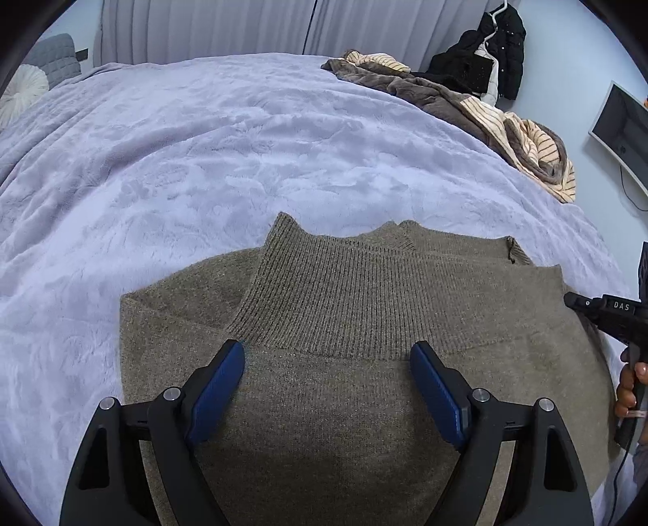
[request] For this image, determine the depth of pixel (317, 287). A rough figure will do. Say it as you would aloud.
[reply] thirteen centimetres
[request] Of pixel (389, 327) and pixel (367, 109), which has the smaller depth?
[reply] pixel (389, 327)
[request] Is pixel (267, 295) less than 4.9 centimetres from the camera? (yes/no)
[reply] no
